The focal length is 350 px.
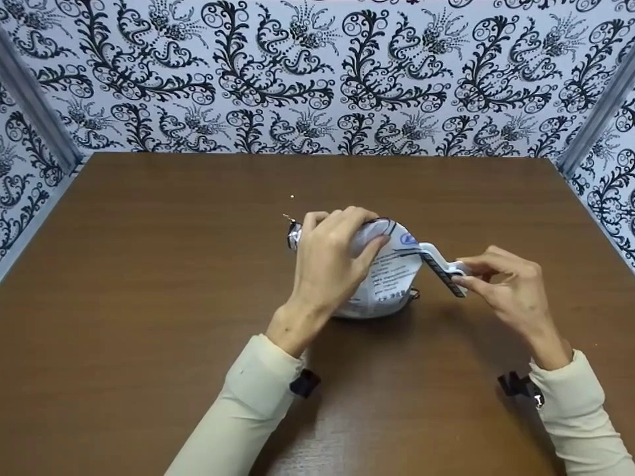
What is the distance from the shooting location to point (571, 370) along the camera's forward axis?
363mm

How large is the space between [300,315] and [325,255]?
0.068 metres

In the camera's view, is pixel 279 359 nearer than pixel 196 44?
Yes

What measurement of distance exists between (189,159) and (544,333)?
779 mm

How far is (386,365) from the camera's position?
1.637 feet

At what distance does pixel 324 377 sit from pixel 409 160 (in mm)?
555

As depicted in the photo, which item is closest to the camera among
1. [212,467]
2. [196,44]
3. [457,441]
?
[212,467]

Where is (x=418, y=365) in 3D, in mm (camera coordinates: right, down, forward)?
(148, 188, 497)

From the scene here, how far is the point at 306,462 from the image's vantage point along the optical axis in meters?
0.424

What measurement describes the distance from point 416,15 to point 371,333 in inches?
21.48

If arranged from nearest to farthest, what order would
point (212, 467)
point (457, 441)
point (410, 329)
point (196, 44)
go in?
point (212, 467) < point (457, 441) < point (410, 329) < point (196, 44)

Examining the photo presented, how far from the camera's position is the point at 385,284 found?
44.8 cm

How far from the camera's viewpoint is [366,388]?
1.571 ft

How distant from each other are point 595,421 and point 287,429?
0.354m

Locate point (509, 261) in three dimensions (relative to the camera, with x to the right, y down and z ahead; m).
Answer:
(0.243, 0.029, 0.416)

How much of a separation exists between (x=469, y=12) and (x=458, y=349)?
0.572 meters

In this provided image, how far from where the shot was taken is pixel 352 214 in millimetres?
390

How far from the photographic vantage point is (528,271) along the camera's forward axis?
15.67 inches

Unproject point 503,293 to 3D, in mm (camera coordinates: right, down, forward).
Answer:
(235, 70, 417)

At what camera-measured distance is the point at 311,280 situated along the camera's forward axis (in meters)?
0.374

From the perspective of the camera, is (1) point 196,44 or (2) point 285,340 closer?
(2) point 285,340

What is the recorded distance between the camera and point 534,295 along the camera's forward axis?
1.293ft

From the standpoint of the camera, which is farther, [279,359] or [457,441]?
[457,441]
